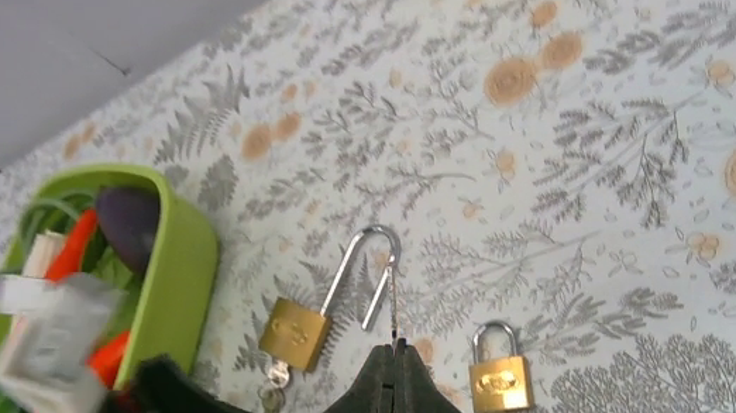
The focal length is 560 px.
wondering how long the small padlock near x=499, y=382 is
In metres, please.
Estimated 0.060 m.
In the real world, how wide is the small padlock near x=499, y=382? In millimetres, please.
About 35 mm across.
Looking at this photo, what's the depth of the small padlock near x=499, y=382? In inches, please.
About 13.3 in from the camera.
